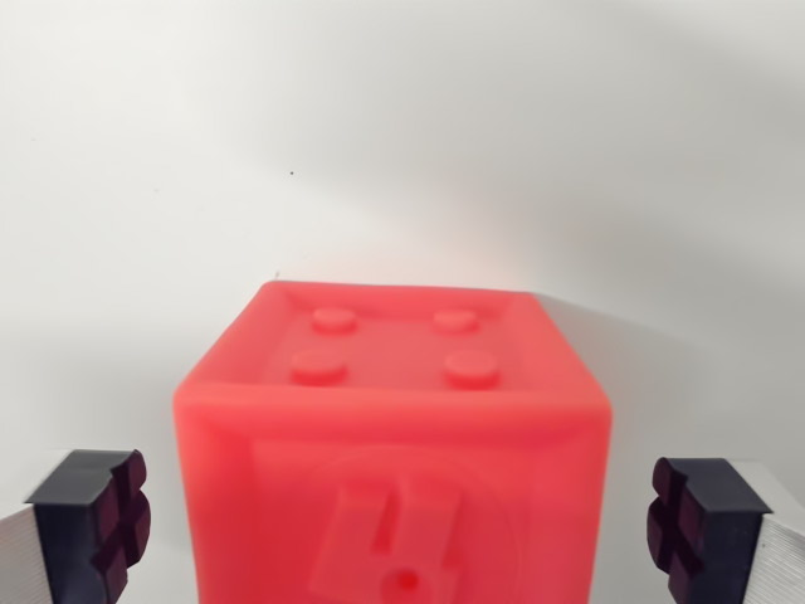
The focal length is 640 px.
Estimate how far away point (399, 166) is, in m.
0.12
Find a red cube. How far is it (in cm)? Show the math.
Location: (393, 446)
Edge pixels: (179, 442), (606, 442)
Size in pixels = 606 − 179 = 427 px
True size ≈ 5.3 cm
Distance from the camera = focal length × true size / size in pixels = 640 × 5.3 / 427 = 7.9 cm
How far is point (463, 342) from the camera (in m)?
0.10
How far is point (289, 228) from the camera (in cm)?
12.3
